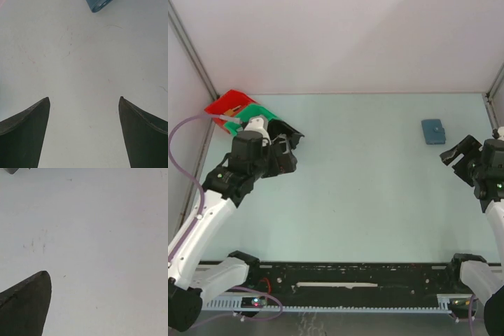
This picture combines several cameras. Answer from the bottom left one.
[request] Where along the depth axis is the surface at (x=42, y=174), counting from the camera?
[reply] About 34.2 centimeters.
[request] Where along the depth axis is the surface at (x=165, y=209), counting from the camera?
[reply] About 35.8 centimeters.
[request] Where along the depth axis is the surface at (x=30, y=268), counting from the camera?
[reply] About 34.1 centimeters.
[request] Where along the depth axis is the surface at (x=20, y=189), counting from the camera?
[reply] About 34.0 centimeters.
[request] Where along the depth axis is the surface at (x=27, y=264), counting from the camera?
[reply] About 34.1 centimeters.
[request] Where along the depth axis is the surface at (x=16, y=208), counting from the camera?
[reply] About 33.9 centimeters.
